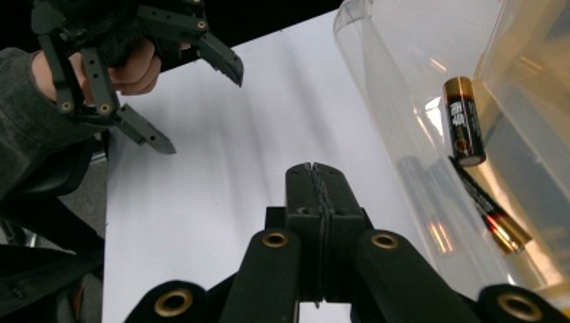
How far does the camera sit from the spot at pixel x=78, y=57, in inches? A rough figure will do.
The depth is 9 in.
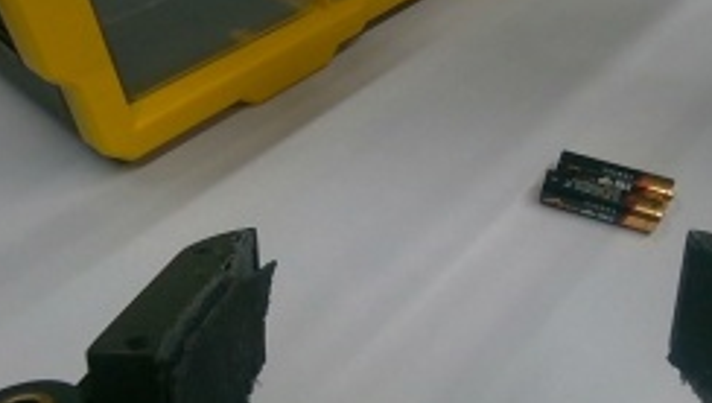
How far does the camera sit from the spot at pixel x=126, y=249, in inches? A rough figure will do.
The depth is 10 in.
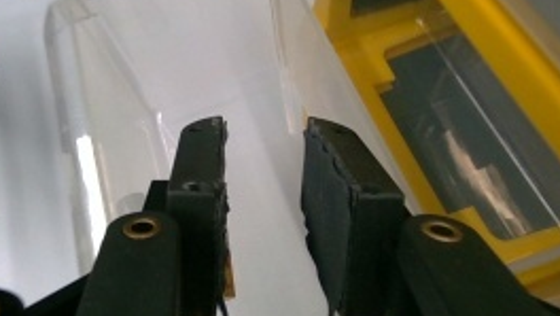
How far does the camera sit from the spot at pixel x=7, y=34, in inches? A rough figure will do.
The depth is 15 in.
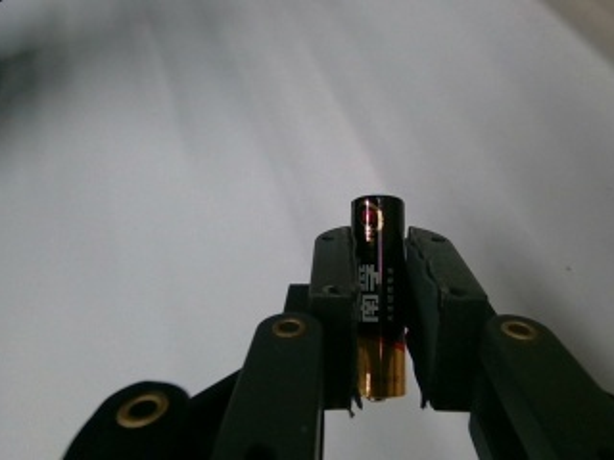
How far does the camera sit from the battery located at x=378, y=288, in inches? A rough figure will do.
The depth is 4 in.
